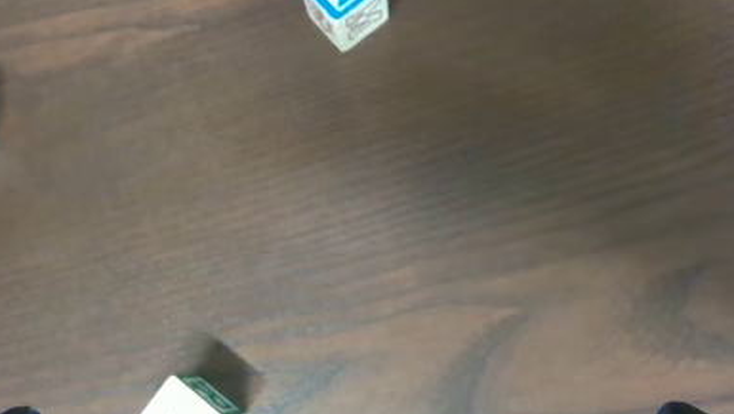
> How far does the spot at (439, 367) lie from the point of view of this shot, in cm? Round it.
around 27 cm
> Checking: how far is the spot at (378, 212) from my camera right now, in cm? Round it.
around 28 cm
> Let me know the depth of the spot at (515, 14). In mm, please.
around 302 mm
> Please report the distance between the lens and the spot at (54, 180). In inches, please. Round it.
around 12 in
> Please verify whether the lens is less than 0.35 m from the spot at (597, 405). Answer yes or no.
yes
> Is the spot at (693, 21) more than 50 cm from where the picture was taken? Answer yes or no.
no
